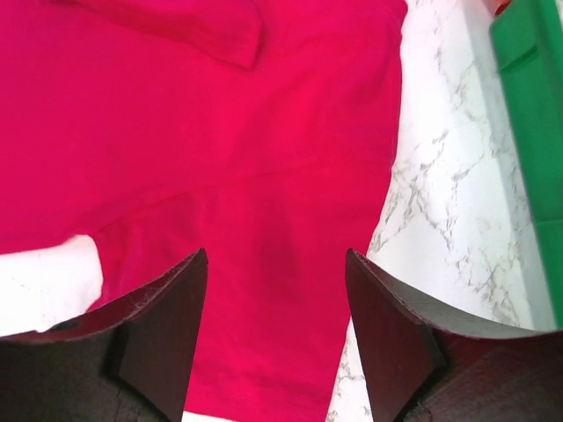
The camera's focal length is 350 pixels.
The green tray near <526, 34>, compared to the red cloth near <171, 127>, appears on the right side in the image.
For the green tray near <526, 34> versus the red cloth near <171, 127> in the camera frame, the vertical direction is up.
